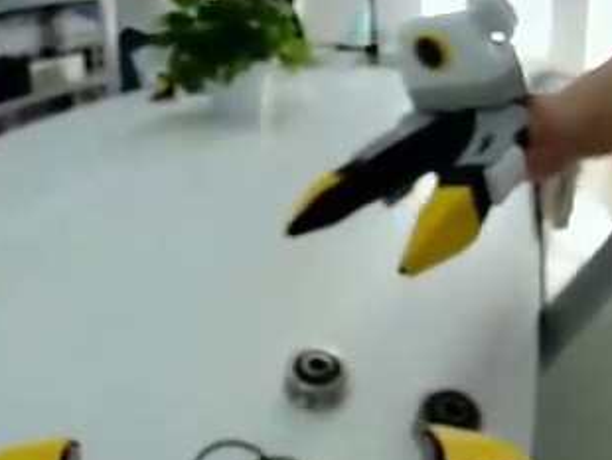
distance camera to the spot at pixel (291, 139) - 75.9 centimetres
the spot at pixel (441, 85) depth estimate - 23.9 centimetres
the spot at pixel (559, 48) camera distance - 400.1 centimetres
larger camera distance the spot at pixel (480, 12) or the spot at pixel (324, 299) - the spot at pixel (324, 299)
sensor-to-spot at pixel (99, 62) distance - 251.2 centimetres
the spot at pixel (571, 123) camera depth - 25.2 centimetres
